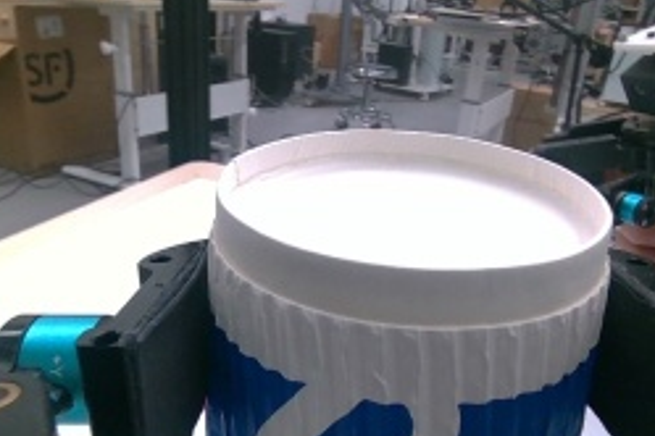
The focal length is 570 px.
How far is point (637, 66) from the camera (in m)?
0.331
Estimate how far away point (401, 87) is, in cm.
477.9
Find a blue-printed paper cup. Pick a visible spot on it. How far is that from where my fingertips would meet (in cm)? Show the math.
Where the fingertips would meet: pixel (388, 312), depth ≈ 11.4 cm
Blue-printed paper cup: pixel (406, 261), depth ≈ 7.1 cm
Forward = object depth − fingertip depth = 7.1 − 11.4 = -4.3 cm
Right of the fingertips ≈ -0.1 cm
Down from the fingertips ≈ -0.9 cm
Distance = √(forward² + right² + down²) = √((-4.3)² + (-0.1)² + (-0.9)²) = 4.4 cm
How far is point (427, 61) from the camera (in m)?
4.741
